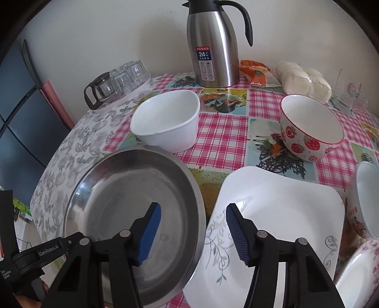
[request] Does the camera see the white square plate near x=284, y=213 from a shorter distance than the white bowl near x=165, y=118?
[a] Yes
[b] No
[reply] a
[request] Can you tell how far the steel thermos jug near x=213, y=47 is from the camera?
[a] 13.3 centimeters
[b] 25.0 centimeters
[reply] b
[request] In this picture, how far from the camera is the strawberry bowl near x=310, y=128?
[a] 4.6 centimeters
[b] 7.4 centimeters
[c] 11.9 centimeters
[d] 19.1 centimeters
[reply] d
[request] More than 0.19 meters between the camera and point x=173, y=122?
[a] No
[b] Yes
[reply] b
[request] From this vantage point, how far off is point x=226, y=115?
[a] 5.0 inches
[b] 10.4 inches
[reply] b
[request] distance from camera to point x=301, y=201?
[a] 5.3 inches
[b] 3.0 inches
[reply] a
